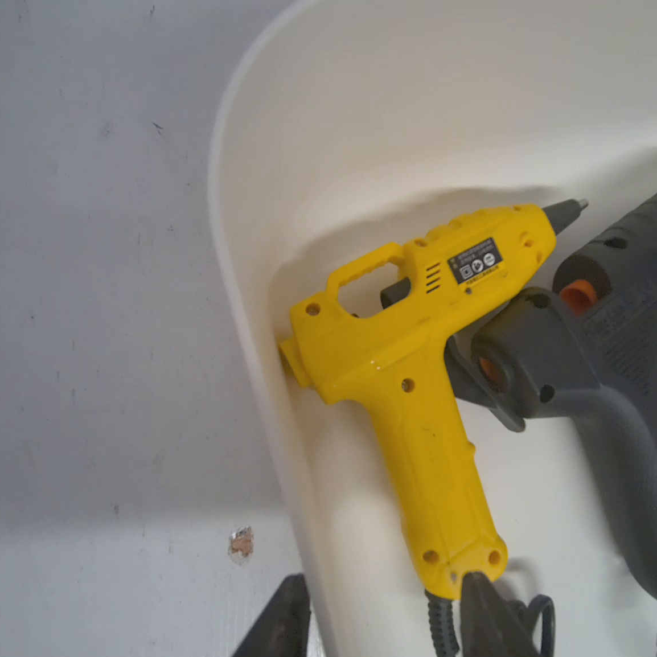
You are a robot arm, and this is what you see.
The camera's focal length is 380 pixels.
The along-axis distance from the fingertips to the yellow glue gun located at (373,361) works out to 52 millimetres.
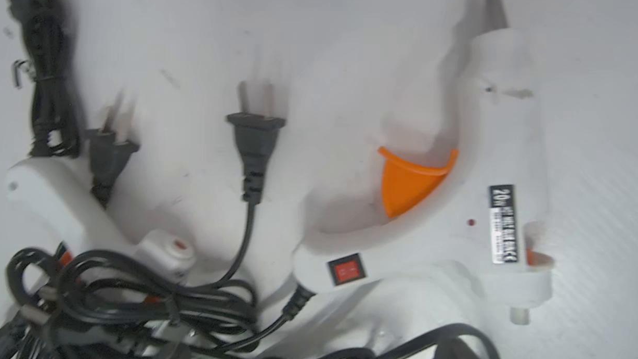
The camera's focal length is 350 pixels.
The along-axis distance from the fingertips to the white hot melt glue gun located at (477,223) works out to 50 millimetres.
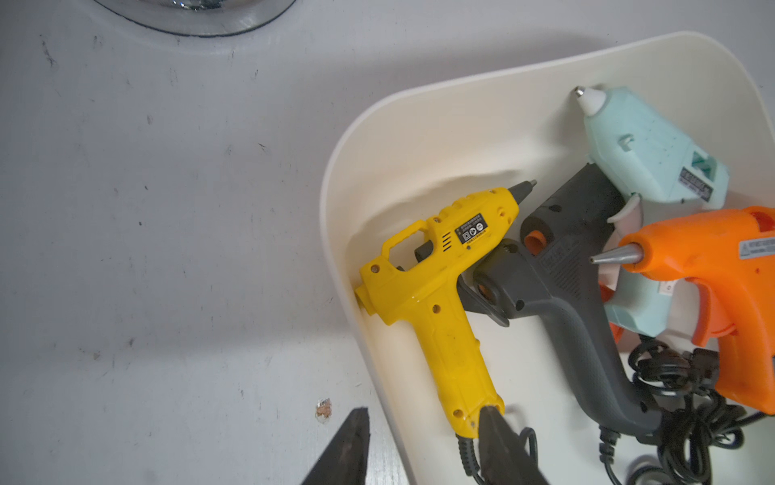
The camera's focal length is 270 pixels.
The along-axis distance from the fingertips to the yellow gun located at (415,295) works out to 57 millimetres.
